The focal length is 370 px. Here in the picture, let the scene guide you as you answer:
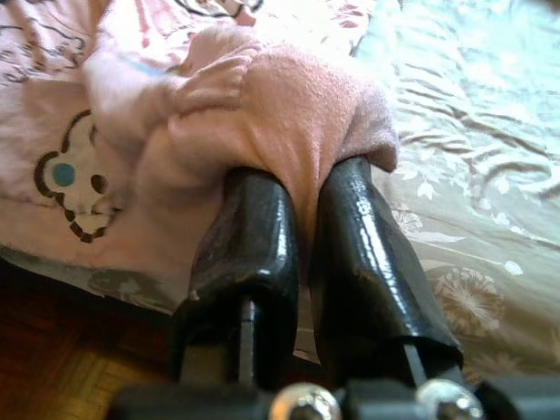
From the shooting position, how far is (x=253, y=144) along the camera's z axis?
0.071m

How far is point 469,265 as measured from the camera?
440 mm

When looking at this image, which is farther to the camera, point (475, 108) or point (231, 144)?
point (475, 108)

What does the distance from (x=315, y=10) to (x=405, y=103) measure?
0.275 meters

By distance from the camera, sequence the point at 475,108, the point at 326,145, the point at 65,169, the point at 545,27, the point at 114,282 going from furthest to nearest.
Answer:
the point at 545,27 > the point at 475,108 > the point at 114,282 > the point at 65,169 > the point at 326,145

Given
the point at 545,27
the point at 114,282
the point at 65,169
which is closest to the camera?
the point at 65,169

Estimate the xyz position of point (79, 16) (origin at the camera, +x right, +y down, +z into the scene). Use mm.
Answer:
(-262, -252, 468)

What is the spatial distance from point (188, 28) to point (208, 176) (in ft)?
1.766

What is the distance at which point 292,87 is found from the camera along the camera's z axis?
2.87 inches

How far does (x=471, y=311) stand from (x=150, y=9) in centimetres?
59.5

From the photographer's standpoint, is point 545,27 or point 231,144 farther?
point 545,27

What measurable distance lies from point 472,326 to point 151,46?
0.551 m

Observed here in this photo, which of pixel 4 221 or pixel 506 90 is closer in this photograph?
pixel 4 221

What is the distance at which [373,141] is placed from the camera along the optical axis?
0.076 m

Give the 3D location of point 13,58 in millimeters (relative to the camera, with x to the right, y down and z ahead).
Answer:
(-305, -173, 411)

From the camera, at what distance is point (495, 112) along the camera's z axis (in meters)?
0.639

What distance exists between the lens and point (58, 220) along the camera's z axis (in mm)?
392

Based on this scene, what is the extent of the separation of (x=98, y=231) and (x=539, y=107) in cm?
77.9

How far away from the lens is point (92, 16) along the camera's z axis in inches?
18.74

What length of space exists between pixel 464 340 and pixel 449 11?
75.8 cm

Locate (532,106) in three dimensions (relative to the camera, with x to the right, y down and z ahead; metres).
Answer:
(0.478, -0.197, 0.675)

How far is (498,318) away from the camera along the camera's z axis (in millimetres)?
429

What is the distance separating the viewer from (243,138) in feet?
0.241
